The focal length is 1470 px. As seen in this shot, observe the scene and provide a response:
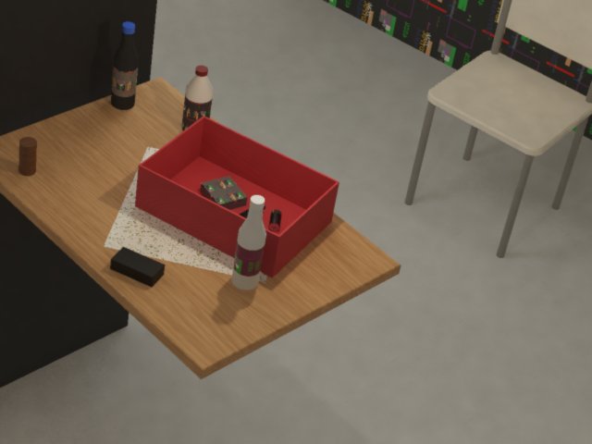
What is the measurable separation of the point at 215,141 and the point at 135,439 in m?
1.021

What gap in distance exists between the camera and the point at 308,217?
10.810 feet

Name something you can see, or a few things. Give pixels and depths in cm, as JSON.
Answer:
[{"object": "bottle", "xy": [197, 98], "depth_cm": 353.9}, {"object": "cylinder", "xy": [27, 156], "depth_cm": 338.6}]

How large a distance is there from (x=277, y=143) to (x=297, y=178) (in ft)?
6.045

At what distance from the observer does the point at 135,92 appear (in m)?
3.672

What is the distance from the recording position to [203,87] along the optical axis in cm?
353.2

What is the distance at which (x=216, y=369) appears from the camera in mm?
3052

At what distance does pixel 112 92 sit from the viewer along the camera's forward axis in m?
3.664

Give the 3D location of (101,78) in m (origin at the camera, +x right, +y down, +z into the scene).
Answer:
(-0.496, -0.366, 3.741)

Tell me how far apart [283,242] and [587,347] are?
1748mm

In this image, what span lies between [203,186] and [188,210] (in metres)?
0.153

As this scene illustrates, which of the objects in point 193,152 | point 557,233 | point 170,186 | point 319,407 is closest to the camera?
point 170,186

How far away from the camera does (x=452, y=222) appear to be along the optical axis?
5050 mm

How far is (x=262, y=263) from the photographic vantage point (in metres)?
3.257

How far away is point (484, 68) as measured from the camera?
4.975 meters

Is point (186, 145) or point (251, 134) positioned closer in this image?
point (186, 145)

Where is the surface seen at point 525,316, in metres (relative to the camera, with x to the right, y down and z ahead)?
(0.739, 0.305, 4.722)

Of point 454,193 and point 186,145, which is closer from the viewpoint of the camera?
point 186,145
